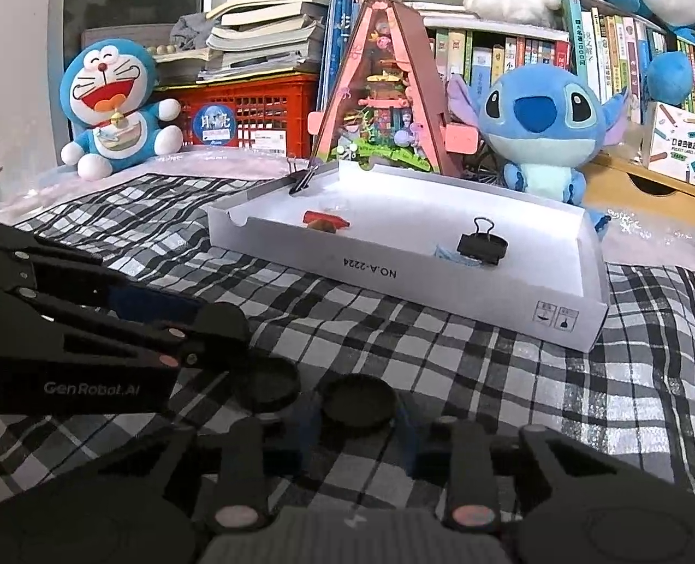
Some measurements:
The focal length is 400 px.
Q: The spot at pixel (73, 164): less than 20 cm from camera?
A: Nope.
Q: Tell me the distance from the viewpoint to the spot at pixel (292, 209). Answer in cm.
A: 39.6
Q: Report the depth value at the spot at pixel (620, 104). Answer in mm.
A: 372
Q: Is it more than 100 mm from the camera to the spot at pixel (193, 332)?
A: Yep.
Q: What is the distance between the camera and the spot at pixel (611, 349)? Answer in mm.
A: 215
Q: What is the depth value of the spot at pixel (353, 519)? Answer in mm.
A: 54
